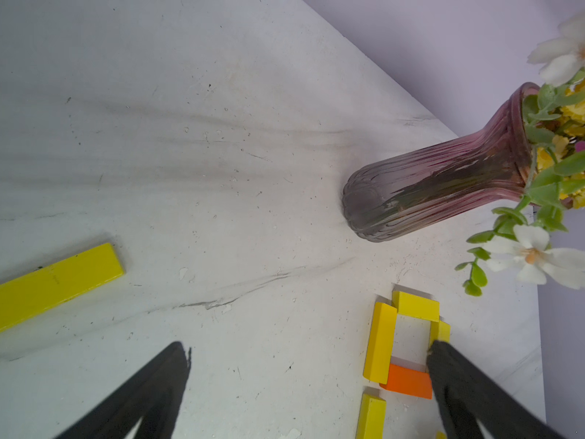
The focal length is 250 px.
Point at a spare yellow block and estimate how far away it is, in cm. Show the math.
Pixel: (42, 291)
Opposite edges: (31, 272), (47, 310)
Span in the image = √((47 - 31)² + (310 - 272)²) = 41 px
Physical span ≈ 3.1 cm
Distance from the camera = focal length × physical span / span in the image = 250 × 3.1 / 41 = 18.9 cm
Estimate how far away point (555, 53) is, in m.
0.135
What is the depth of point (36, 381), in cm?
18.5
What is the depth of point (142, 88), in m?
0.260
